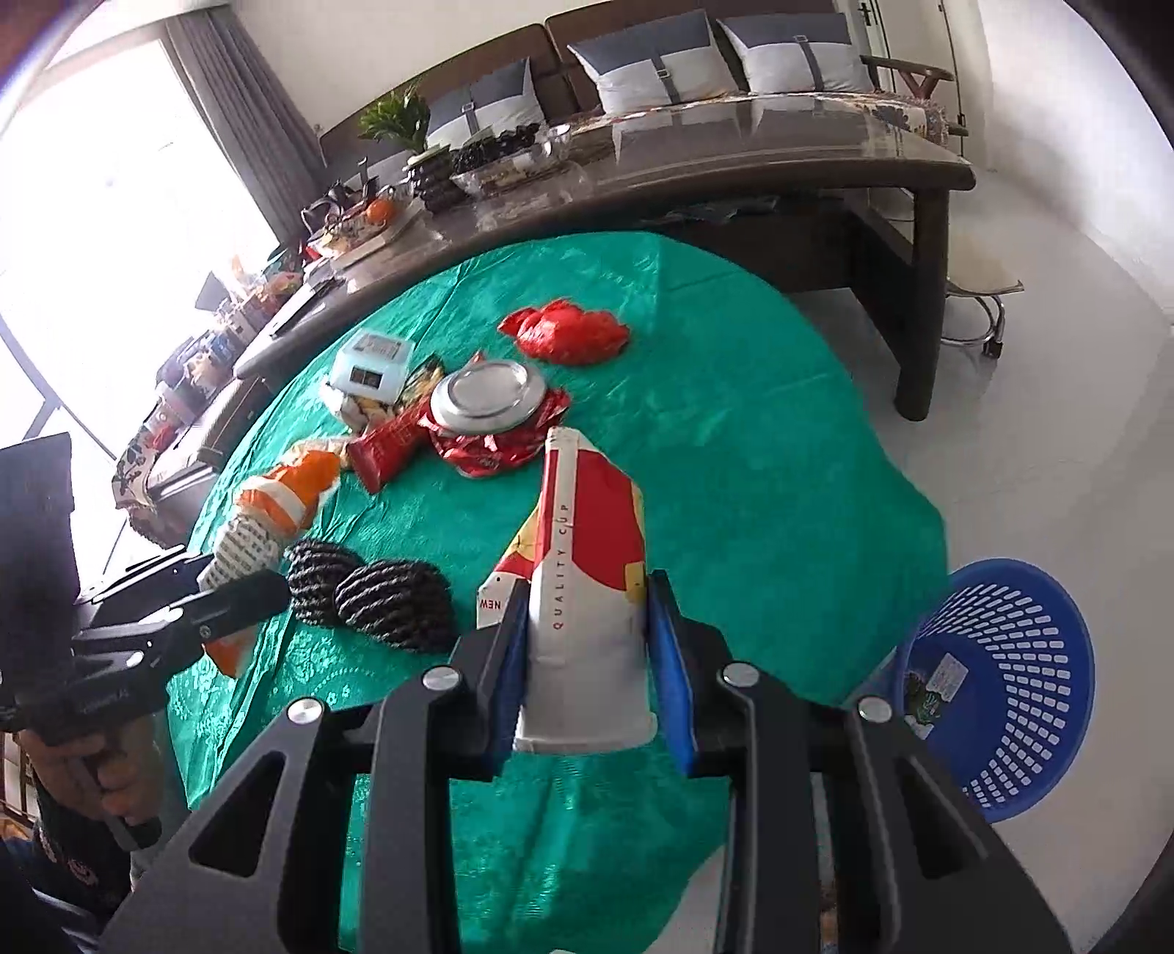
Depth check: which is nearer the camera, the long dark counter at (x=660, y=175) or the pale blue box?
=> the pale blue box
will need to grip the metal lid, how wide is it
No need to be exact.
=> ~3 inches
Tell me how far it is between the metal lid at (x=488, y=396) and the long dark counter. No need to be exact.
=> ~17 inches
